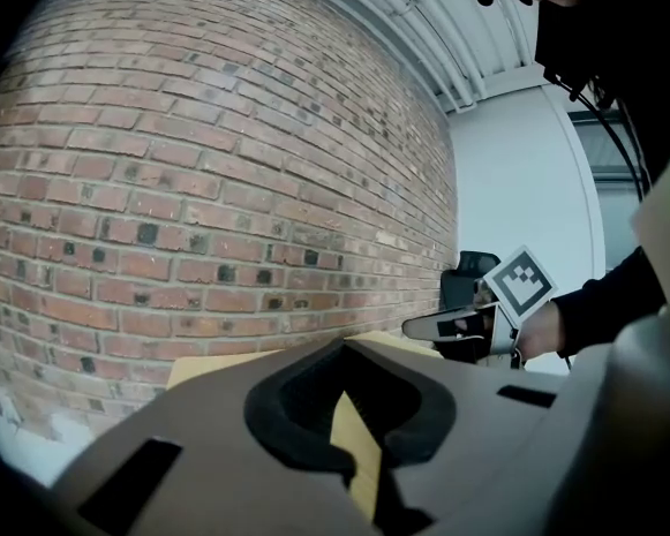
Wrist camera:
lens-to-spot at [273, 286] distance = 41 centimetres
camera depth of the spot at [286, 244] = 42 centimetres
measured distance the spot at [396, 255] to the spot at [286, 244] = 47 centimetres
